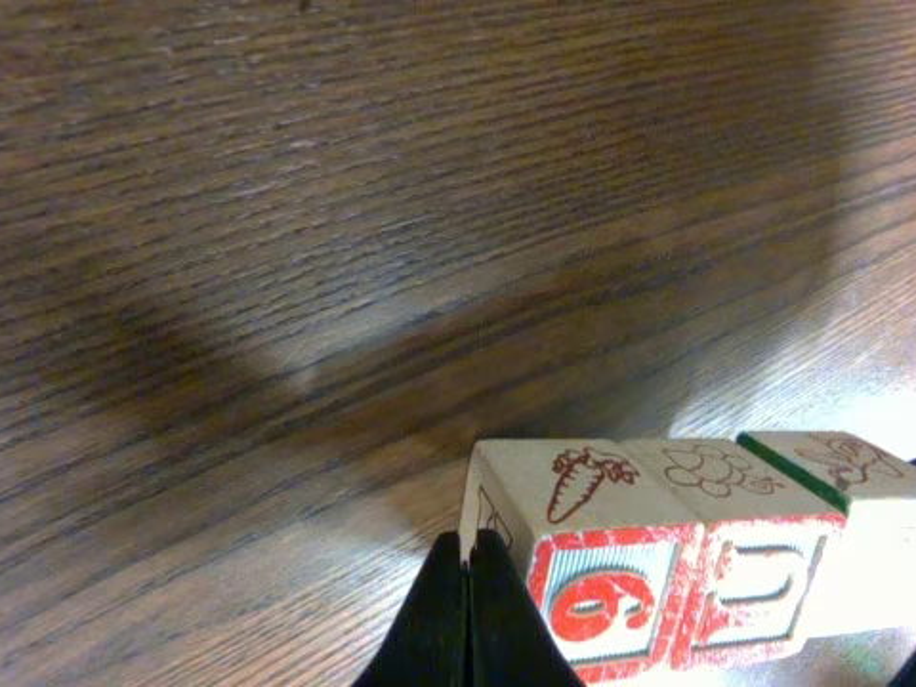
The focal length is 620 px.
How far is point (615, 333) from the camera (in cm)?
13.3
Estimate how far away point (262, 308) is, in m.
0.088
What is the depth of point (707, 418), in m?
0.164
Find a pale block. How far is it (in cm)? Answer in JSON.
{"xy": [602, 537], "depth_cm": 9.3}
